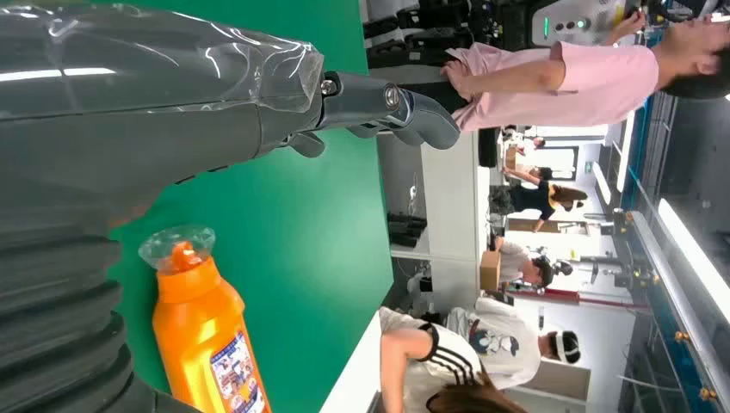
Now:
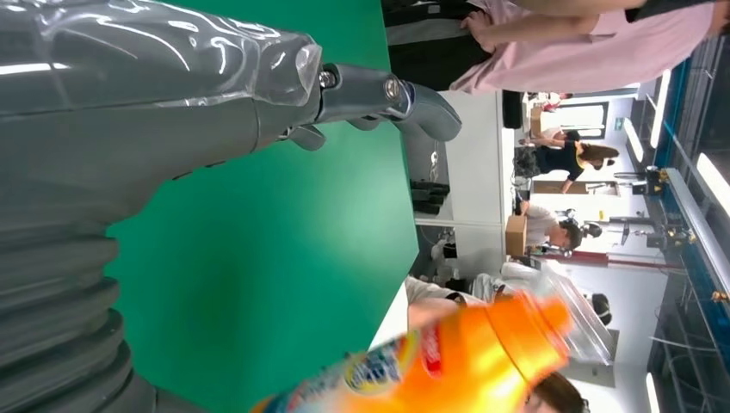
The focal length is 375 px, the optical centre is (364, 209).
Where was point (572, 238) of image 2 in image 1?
[544, 276]
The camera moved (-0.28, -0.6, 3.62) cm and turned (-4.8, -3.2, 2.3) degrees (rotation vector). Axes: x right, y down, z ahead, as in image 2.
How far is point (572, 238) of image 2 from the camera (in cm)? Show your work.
Match in image 1: (544, 276)
Lens distortion: small
Corrected for the turn = (544, 276) rotated by (4.8, 3.2, -2.3) degrees = (570, 238)
Shift in x = 570 - 572 = -2 px, too small to triangulate
Depth by eye ≈ 365.9 cm
